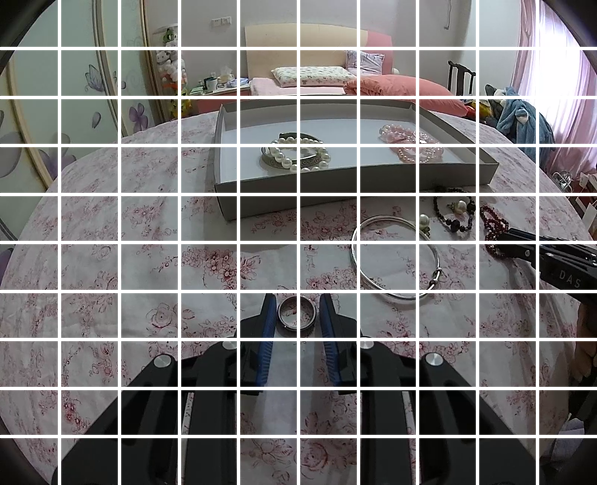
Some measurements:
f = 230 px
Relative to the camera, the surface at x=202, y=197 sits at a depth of 18.9 cm.
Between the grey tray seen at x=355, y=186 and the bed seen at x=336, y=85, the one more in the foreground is the grey tray.
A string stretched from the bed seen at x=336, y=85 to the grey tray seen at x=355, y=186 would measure 183.8 cm.
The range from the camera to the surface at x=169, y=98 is 152.6 cm.
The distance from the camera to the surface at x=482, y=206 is 19.2 cm.
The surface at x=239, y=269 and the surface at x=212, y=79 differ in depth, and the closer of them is the surface at x=239, y=269.
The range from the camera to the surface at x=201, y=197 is 19.0 cm.
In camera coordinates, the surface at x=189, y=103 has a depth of 156.1 cm.
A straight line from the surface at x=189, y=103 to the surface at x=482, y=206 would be 212.9 cm long.
